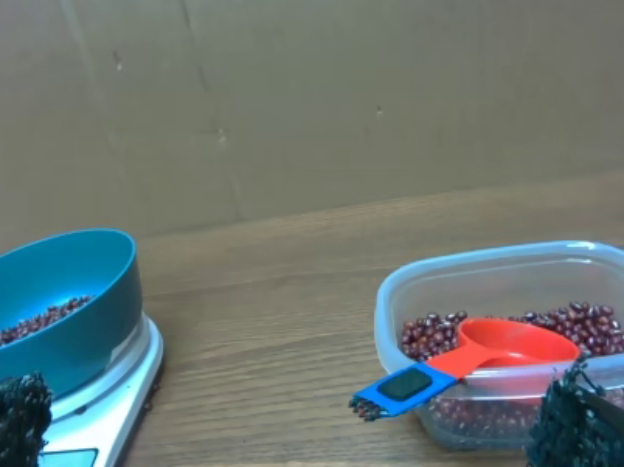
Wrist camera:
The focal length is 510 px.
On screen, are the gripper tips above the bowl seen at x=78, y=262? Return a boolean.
false
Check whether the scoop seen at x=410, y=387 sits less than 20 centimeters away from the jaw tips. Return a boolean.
true
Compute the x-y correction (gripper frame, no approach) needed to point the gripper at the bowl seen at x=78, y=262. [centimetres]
19.7 centimeters left / 15.0 centimeters down
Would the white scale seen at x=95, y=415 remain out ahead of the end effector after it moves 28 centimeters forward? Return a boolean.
false
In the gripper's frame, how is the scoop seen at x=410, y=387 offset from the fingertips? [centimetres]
4.9 centimeters right / 8.8 centimeters down / 10.0 centimeters forward
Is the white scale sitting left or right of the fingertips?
left
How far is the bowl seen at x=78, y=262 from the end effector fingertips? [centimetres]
approximately 40.3 centimeters
